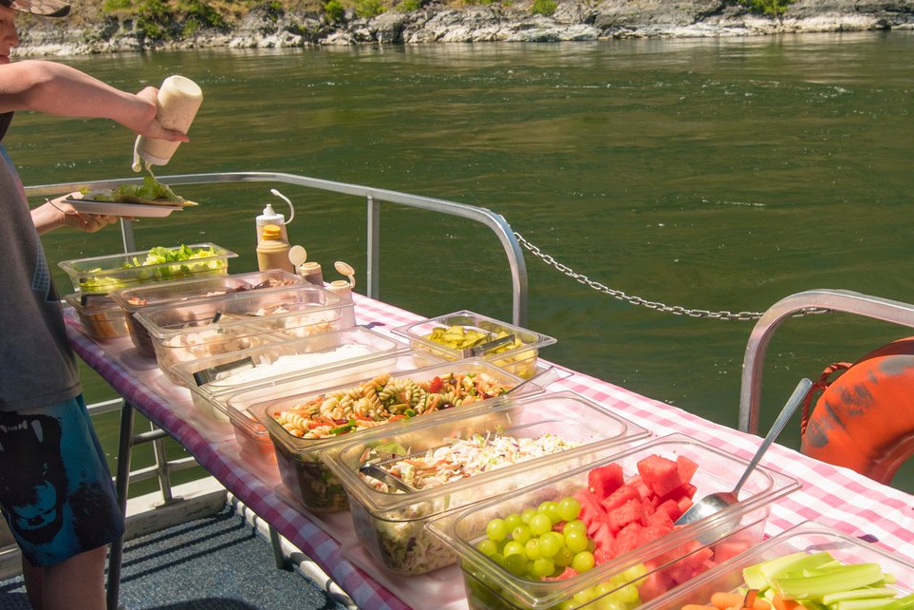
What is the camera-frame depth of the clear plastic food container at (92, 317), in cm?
257.4
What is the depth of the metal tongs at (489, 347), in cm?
204.5
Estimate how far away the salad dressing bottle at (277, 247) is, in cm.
310.5
